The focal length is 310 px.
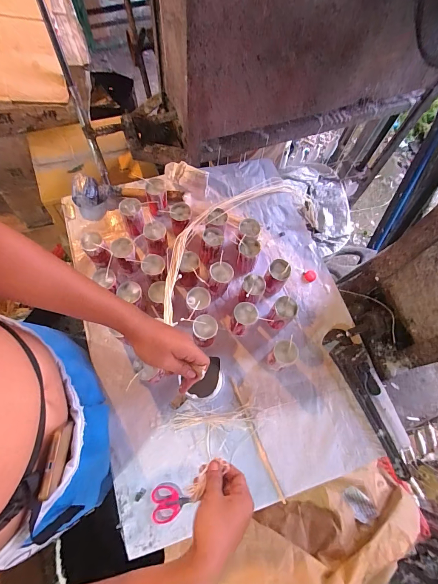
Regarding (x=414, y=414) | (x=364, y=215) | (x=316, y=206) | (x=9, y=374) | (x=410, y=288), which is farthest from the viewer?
(x=364, y=215)

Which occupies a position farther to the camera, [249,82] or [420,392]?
[420,392]

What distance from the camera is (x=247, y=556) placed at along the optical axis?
0.63m

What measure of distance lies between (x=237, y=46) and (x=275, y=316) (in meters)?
0.56

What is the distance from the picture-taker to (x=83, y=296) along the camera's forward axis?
0.43 metres

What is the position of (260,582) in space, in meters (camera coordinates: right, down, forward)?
(0.080, 0.562, 0.603)

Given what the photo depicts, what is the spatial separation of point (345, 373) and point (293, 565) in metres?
0.39

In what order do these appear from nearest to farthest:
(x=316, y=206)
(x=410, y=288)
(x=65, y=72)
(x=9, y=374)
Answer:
1. (x=9, y=374)
2. (x=410, y=288)
3. (x=65, y=72)
4. (x=316, y=206)

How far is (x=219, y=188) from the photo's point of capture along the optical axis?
34.13 inches

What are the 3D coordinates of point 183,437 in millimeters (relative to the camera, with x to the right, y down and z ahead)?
(-72, 301, 642)

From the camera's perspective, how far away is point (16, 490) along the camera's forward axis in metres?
0.33

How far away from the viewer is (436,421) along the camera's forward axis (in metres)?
1.25

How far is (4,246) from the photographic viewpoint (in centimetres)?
37.8

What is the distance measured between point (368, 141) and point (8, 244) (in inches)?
56.64

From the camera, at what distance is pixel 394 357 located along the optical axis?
0.72m

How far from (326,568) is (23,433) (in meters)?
0.68

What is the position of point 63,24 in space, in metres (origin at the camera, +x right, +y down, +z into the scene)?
(-0.391, -0.675, 0.785)

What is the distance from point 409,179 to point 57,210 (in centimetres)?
129.3

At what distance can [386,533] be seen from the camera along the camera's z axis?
2.261 feet

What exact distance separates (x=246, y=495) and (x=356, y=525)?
0.51 m

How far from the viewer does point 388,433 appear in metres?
0.66

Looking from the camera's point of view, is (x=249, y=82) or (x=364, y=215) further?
(x=364, y=215)

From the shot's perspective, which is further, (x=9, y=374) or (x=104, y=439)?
(x=104, y=439)
